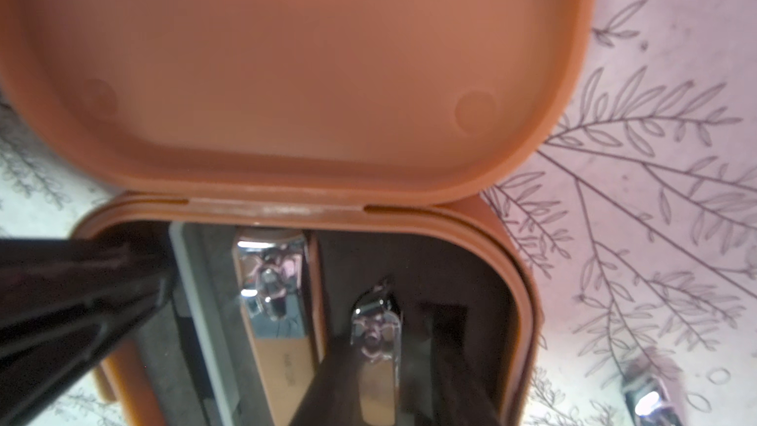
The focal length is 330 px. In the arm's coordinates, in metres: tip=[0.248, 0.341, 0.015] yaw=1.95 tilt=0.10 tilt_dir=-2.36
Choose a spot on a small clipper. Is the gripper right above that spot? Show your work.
Small clipper: pixel (375, 335)
Spot straight below the gripper: (394, 354)
Offset right in the image: about -0.004 m
Offset up in the image: about 0.014 m
Image right, in the arm's axes = (cos(yaw), sin(yaw)) = (cos(1.95), sin(1.95)) = (-0.370, 0.929)
Image up, in the arm's axes = (-sin(yaw), cos(yaw)) = (-0.929, -0.370)
Move = offset right * image right + offset up * image up = -0.004 * (-0.370, 0.929) + 0.014 * (-0.929, -0.370) = (-0.012, -0.009) m
Goal = tip + move = (0.248, 0.341) + (-0.012, -0.009) = (0.236, 0.332) m
Length of the move = sqrt((-0.012)^2 + (-0.009)^2) = 0.015 m
Lined up (within 0.02 m)? 0.015 < 0.02, so yes
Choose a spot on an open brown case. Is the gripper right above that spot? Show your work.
Open brown case: pixel (521, 309)
Spot straight below the gripper: (394, 354)
Offset right in the image: about 0.029 m
Offset up in the image: about 0.029 m
Image right, in the arm's axes = (cos(yaw), sin(yaw)) = (cos(1.95), sin(1.95)) = (-0.370, 0.929)
Image up, in the arm's axes = (-sin(yaw), cos(yaw)) = (-0.929, -0.370)
Move = offset right * image right + offset up * image up = 0.029 * (-0.370, 0.929) + 0.029 * (-0.929, -0.370) = (-0.038, 0.016) m
Goal = tip + move = (0.248, 0.341) + (-0.038, 0.016) = (0.210, 0.357) m
Length of the move = sqrt((-0.038)^2 + 0.016^2) = 0.041 m
Lined up (within 0.02 m)? 0.041 >= 0.02, so no
